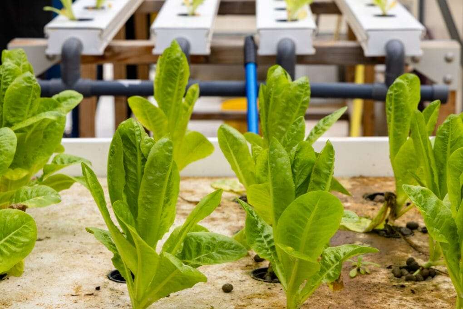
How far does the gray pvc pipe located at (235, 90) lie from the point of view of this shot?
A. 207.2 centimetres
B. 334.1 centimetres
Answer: A. 207.2 centimetres
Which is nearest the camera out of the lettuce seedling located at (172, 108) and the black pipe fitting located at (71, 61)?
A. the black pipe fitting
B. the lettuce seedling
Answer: B. the lettuce seedling
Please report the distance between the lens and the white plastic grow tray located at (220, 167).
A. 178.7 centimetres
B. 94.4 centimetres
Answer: A. 178.7 centimetres
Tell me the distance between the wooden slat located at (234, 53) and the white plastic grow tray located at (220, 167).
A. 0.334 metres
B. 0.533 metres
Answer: B. 0.533 metres
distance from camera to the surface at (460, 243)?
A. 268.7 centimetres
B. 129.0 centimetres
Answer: B. 129.0 centimetres
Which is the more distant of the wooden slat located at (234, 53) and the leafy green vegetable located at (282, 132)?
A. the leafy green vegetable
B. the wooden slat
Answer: B. the wooden slat
